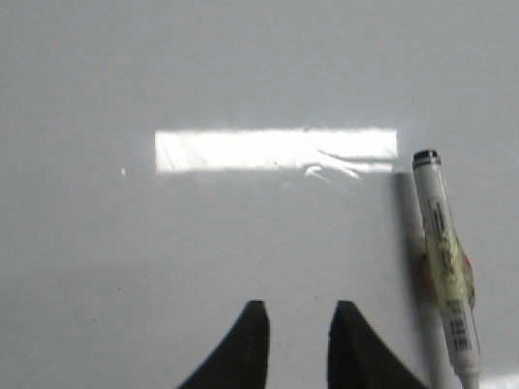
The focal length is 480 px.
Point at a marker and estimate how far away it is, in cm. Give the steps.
Pixel: (449, 264)
Edges: (434, 289), (471, 283)
Apparent size = sqrt((471 - 434)^2 + (289 - 283)^2) = 37 px
Real size: about 2.0 cm
Depth = focal length * real size / apparent size = 480 * 2.0 / 37 = 25.9 cm
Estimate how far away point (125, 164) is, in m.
0.215
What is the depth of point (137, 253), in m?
0.208
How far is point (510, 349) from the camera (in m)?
0.264
